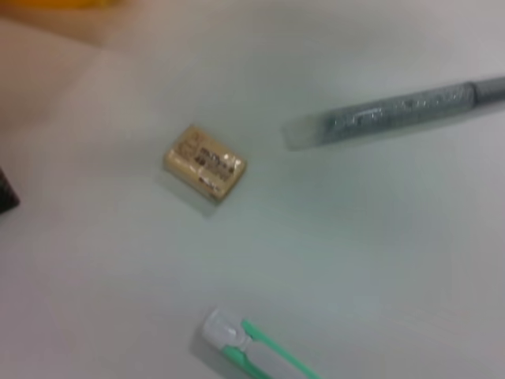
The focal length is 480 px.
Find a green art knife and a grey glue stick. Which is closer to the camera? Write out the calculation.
Green art knife: pixel (254, 353), depth ≈ 19.1 cm
Grey glue stick: pixel (394, 110), depth ≈ 23.6 cm
Compare the depths: 19.1 < 23.6
Closer to the camera: green art knife
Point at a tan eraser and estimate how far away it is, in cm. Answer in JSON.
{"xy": [205, 163], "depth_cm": 21.3}
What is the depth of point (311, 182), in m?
0.23
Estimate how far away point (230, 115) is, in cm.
23.6
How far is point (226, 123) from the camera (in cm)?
23.4
